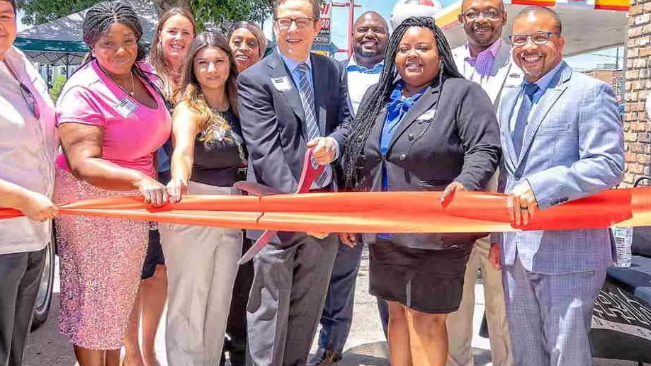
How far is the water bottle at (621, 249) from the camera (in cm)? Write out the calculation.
Edge pixels: (622, 227), (622, 267)
Real size: about 20.2 cm
Size in pixels = 267 - 227 = 40 px
Focal length: about 750 px
Distance from the camera = focal length * real size / size in pixels = 750 * 20.2 / 40 = 378.8 cm
